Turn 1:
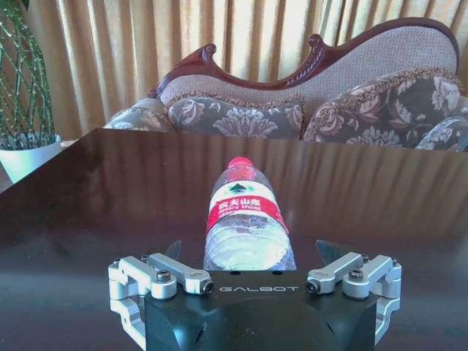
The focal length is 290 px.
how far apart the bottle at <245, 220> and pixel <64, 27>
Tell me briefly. Straight-line distance, the bottle at <245, 220> to pixel <64, 27>: 2.37 m.
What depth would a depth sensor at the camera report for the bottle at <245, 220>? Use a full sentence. Judging by eye, the bottle at <245, 220> is 0.22 m from the camera.
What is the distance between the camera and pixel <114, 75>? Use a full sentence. The depth at pixel <114, 75> is 2.14 m.
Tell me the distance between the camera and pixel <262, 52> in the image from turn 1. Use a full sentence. The camera is separated from pixel <262, 52> in the image from turn 1 by 2.04 m.
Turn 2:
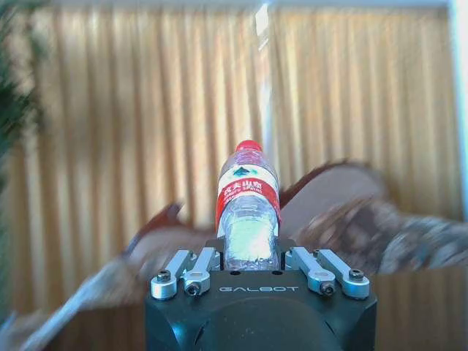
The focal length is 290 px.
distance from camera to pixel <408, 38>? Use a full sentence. Pixel <408, 38> appears at a camera distance of 2.09 m.
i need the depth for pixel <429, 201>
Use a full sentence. Pixel <429, 201> is at a depth of 2.03 m.
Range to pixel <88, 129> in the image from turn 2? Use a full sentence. Along the camera's viewing axis, pixel <88, 129> in the image from turn 2 is 1.80 m out.
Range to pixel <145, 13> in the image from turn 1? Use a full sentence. The camera is separated from pixel <145, 13> in the image from turn 1 by 1.95 m.
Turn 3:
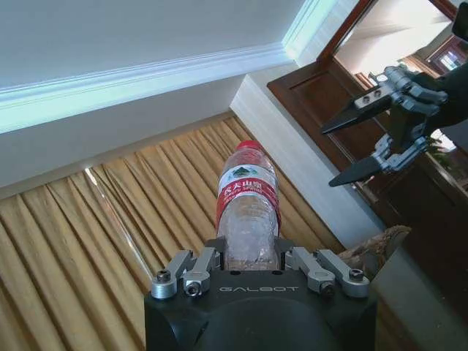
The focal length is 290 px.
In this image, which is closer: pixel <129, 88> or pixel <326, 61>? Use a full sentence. Measured from the camera, the closer of pixel <129, 88> and pixel <326, 61> is pixel <129, 88>.
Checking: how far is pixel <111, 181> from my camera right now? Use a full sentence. From where the picture was taken, pixel <111, 181> is about 2.45 m away.
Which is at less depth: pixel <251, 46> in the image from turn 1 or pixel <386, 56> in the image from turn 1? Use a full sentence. Checking pixel <251, 46> in the image from turn 1 against pixel <386, 56> in the image from turn 1, the one with less depth is pixel <386, 56> in the image from turn 1.
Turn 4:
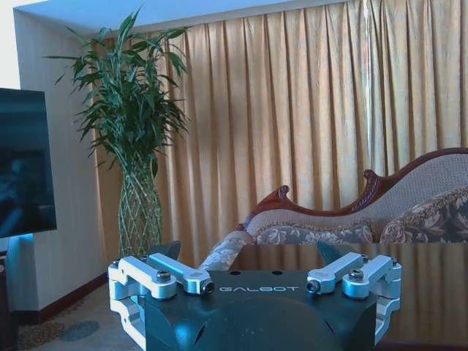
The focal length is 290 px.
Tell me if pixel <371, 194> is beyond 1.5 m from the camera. yes
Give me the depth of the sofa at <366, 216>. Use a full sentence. The estimated depth of the sofa at <366, 216> from the camera is 1.84 m.
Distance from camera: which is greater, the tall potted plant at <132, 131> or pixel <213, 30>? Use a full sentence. In terms of distance to the camera, between the tall potted plant at <132, 131> and pixel <213, 30> the larger belongs to pixel <213, 30>.
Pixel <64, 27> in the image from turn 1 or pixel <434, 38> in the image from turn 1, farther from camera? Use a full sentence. Of pixel <64, 27> in the image from turn 1 and pixel <434, 38> in the image from turn 1, the one sitting further away is pixel <64, 27> in the image from turn 1.
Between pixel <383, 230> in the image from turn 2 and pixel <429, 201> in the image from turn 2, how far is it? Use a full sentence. The segment joining pixel <429, 201> in the image from turn 2 and pixel <383, 230> in the image from turn 2 has a length of 1.05 m.
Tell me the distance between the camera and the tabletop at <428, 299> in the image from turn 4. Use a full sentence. The distance from the camera to the tabletop at <428, 299> in the image from turn 4 is 0.47 m.
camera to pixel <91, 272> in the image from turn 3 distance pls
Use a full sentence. Seen from the camera, pixel <91, 272> in the image from turn 3 lies at a depth of 2.02 m.
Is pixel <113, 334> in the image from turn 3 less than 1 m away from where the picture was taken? no
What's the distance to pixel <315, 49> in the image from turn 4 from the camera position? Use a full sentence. Pixel <315, 49> in the image from turn 4 sits 2.43 m from the camera.
